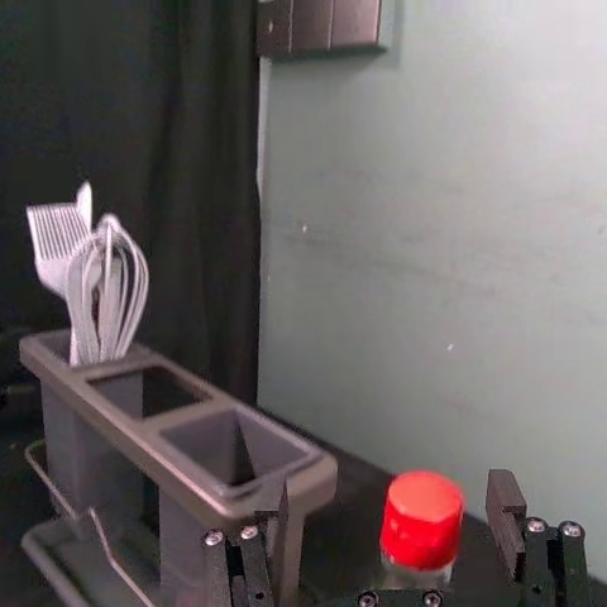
* **the cap z-depth:** 18.1 cm.
* **the cap span across:** 2.8 cm.
